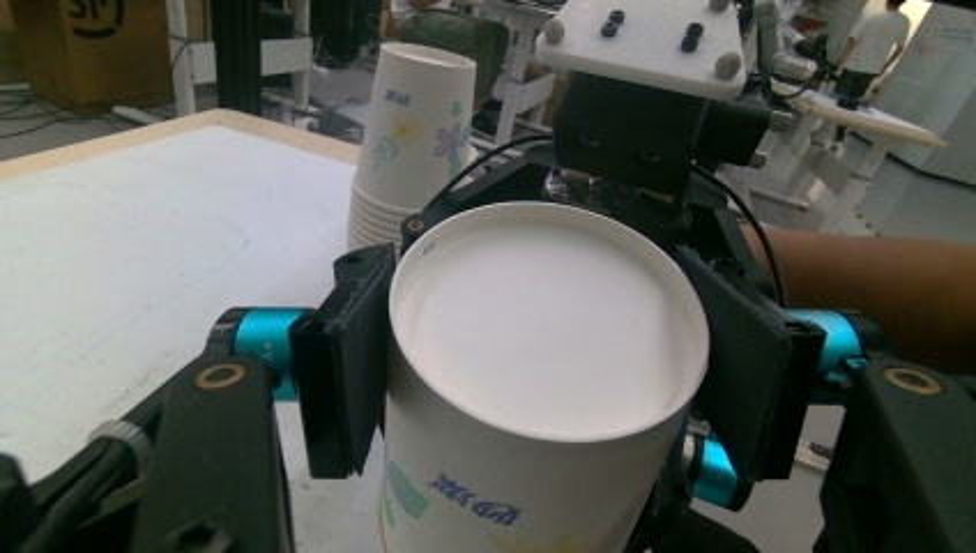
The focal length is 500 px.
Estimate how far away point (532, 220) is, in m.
0.099
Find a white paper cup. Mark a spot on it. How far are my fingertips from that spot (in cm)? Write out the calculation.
Where the fingertips would meet: pixel (530, 308), depth ≈ 11.4 cm
White paper cup: pixel (546, 365), depth ≈ 7.9 cm
Forward = object depth - fingertip depth = 7.9 - 11.4 = -3.5 cm
Right of the fingertips ≈ 0.0 cm
Down from the fingertips ≈ 0.7 cm
Straight-line distance = √(forward² + right² + down²) = √((-3.5)² + 0.0² + 0.7²) = 3.6 cm
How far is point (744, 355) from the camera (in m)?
0.079
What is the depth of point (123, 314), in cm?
29.9
